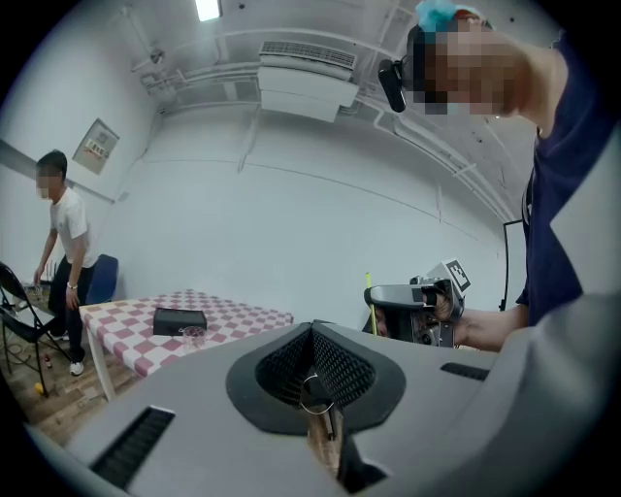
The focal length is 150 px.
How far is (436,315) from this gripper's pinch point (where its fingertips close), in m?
0.196

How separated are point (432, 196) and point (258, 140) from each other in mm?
2391

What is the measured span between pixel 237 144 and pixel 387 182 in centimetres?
184.8

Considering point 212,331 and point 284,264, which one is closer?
point 212,331

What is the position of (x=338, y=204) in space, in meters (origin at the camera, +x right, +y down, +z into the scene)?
(0.287, -0.456, 1.436)

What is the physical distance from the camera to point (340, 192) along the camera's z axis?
1.456m

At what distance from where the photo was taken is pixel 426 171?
66.54 inches

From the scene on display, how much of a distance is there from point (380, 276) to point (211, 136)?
8.612 feet

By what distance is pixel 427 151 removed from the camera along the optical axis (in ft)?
4.242

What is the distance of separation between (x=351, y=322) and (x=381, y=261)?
2.251ft

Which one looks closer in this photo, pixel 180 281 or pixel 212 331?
pixel 212 331

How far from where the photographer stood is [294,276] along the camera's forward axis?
130.0 cm

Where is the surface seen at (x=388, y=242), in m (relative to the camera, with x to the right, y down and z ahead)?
(0.841, -0.075, 1.455)

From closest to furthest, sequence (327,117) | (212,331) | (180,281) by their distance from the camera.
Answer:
1. (212,331)
2. (180,281)
3. (327,117)

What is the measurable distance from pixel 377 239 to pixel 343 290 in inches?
25.36

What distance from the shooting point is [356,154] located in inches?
61.20

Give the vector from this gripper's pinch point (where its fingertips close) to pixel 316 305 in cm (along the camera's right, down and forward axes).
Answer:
(5.5, 46.3, 118.3)

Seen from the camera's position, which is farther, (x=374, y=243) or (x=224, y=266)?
(x=374, y=243)

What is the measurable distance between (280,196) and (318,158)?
636mm

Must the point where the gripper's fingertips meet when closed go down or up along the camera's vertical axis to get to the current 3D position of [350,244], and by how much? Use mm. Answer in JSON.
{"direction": "up", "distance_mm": 103}

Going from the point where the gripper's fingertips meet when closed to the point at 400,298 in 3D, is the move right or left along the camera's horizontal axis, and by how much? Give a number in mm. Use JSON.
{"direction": "right", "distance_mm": 109}

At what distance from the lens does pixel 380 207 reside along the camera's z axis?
4.910ft

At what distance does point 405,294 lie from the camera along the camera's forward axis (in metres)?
0.168

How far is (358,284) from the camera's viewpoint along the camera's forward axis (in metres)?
1.360

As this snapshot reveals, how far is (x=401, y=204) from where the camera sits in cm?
153.9

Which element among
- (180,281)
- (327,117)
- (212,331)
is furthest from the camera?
(327,117)

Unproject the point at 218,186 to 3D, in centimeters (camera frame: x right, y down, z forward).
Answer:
(-95.1, -65.2, 132.0)
